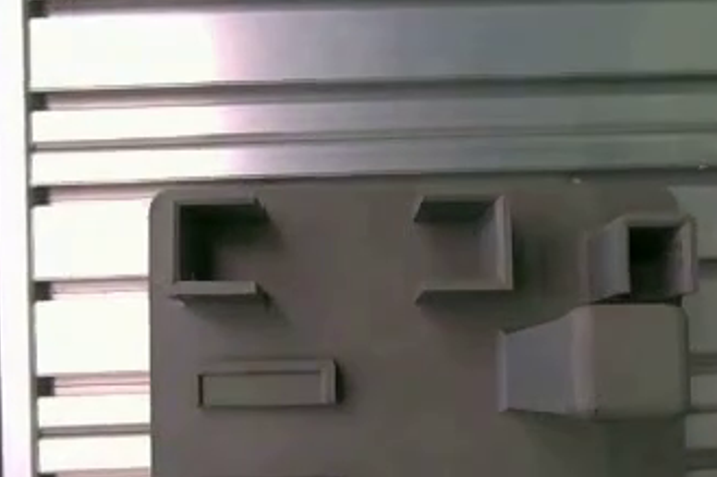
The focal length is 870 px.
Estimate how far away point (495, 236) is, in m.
0.319
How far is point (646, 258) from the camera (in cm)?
34.2
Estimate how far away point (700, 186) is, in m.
0.364
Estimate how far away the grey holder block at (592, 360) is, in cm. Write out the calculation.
Actual size ≈ 2.7 cm
Edge pixels: (592, 308), (592, 417)
Apparent size = 417 - 308 = 109 px
Distance from the camera = focal length · actual size / apparent size = 870 · 2.7 / 109 = 21.6 cm
